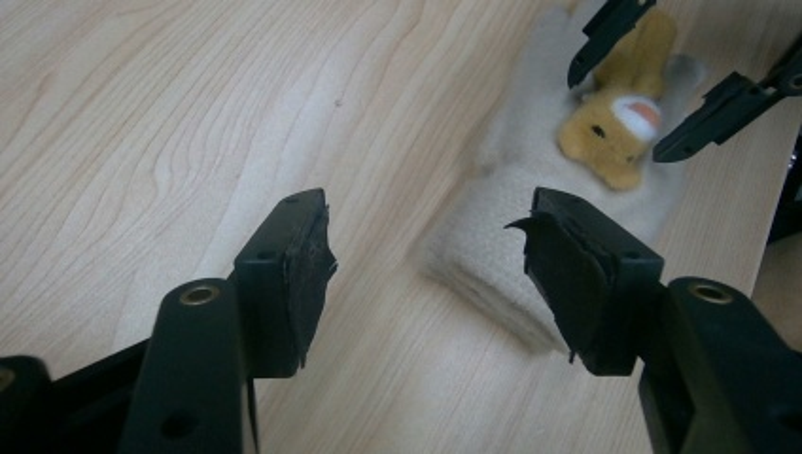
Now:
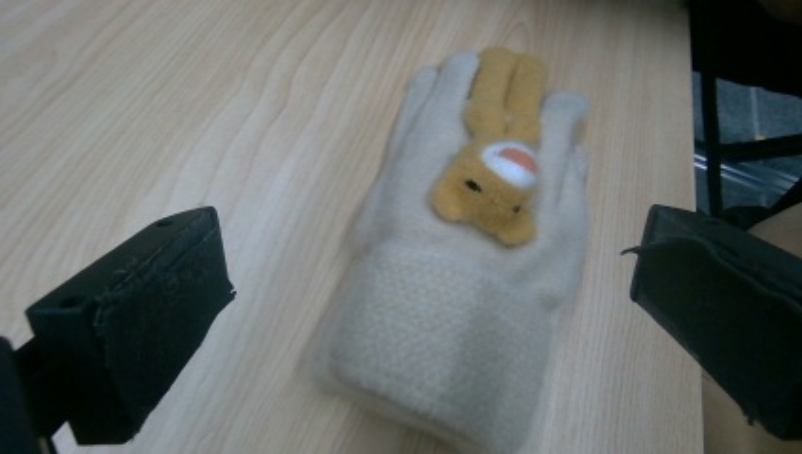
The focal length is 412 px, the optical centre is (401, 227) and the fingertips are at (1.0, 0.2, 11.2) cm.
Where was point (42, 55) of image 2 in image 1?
out of view
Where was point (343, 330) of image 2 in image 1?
[467, 229]
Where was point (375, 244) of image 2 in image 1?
[499, 165]
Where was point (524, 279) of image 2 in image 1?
[620, 219]
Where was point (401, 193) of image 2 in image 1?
[529, 126]
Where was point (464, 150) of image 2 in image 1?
[595, 98]
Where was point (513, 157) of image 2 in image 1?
[641, 112]
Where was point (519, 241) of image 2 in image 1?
[623, 186]
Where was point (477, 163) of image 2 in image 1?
[607, 112]
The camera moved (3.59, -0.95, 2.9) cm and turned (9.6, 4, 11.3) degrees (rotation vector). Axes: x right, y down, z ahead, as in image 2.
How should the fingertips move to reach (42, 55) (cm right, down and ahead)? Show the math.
In image 1: out of view, so can't triangulate
Depth ~ 21.8 cm
Right of the camera ~ -19.2 cm
Down from the camera ~ -9.2 cm
From the fingertips = (right, down, depth) - fingertips = (-19.2, -9.2, 21.8) - (1.0, 0.2, 11.2) = (-20.2, -9.4, 10.6) cm
Between the fingers? no
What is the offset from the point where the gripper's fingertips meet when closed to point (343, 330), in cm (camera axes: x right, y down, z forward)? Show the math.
In image 1: (467, 229)
Lens distortion: small
Corrected for the turn = (467, 229) rotated by (-9.6, -4, -11.3) degrees = (444, 288)
Parallax in x = 444 - 343 = 101 px
Pixels from centre = 444 - 401 = 43 px
Depth = (focal length * move right - pixels from centre * move ahead) / parallax = (412 * 3.59 - 43 * 2.9) / 101 = (1479.08 - 124.7) / 101 = 1354.38 / 101 = 13.4 cm
Right of the camera = (x - centre x) * depth / focal length = (343 - 401) * 13.4 / 412 = -1.9 cm
Down from the camera = (y - centre y) * depth / focal length = (330 - 227) * 13.4 / 412 = 3.4 cm
From the fingertips = (right, down, depth) - fingertips = (-1.9, 3.4, 13.4) - (1.0, 0.2, 11.2) = (-2.9, 3.2, 2.2) cm
Between the fingers? no
